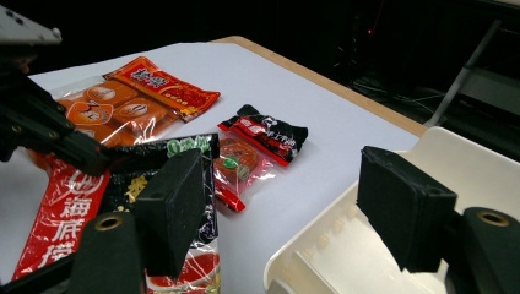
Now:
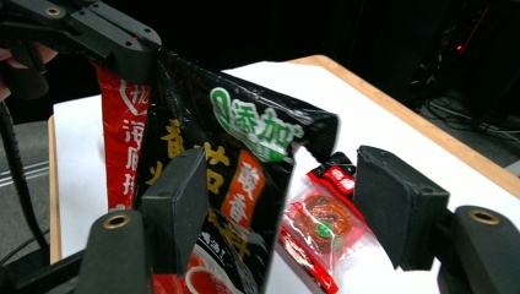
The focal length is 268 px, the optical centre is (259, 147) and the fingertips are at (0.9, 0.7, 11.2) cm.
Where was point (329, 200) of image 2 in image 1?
[235, 140]
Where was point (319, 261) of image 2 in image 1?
[227, 188]
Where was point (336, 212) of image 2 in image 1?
[242, 149]
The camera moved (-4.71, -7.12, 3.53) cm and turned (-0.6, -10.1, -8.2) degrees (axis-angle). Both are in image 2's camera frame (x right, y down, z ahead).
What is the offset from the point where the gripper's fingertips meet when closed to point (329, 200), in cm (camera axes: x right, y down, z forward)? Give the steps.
In image 1: (235, 140)
Lens distortion: small
Corrected for the turn = (235, 140) rotated by (0.6, 10.1, 8.2) degrees = (284, 137)
Parallax in y = 137 - 200 = -63 px
Pixels from centre = 137 - 147 = -10 px
Depth = (focal length * move down - pixels from centre * move ahead) / parallax = (268 * (-7.12) - (-10) * 3.53) / (-63) = (-1908.16 - (-35.3)) / (-63) = -1872.86 / (-63) = 29.7 cm
Right of the camera = (x - centre x) * depth / focal length = (329 - 259) * 29.7 / 268 = 7.8 cm
Down from the camera = (y - centre y) * depth / focal length = (200 - 147) * 29.7 / 268 = 5.9 cm
Offset = (right, down, depth) - fingertips = (7.8, 5.9, 29.7) - (0.9, 0.7, 11.2) = (6.9, 5.2, 18.5) cm
Would closing now pinch that exact spot? no
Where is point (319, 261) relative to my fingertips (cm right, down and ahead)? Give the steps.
In image 1: (227, 188)
Lens distortion: small
Corrected for the turn = (227, 188) rotated by (0.6, 10.1, 8.2) degrees = (269, 183)
Parallax in y = 183 - 261 = -78 px
Pixels from centre = 183 - 147 = 36 px
Depth = (focal length * move down - pixels from centre * move ahead) / parallax = (268 * (-7.12) - 36 * 3.53) / (-78) = (-1908.16 - 127.08) / (-78) = -2035.24 / (-78) = 26.1 cm
Right of the camera ≈ 5.9 cm
Down from the camera ≈ 11.3 cm
Offset = (right, down, depth) - fingertips = (5.9, 11.3, 26.1) - (0.9, 0.7, 11.2) = (5.0, 10.6, 14.9) cm
Would closing now pinch that exact spot? no
